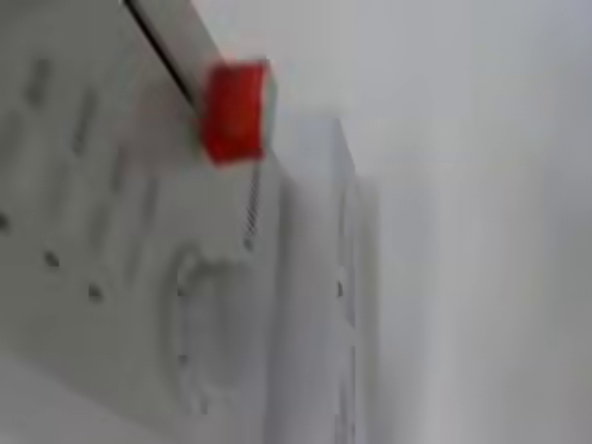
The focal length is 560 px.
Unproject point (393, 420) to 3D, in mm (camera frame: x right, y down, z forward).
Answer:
(41, 87, 248)

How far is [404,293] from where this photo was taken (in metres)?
0.277

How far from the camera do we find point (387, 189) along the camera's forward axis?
1.017 feet

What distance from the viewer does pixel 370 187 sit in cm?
31.2

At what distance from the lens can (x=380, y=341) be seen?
26.6cm

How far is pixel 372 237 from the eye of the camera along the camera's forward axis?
0.297m

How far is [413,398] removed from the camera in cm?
25.1

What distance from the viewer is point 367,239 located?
0.973 feet

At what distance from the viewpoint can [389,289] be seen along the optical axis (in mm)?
280

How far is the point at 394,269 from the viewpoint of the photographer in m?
0.285
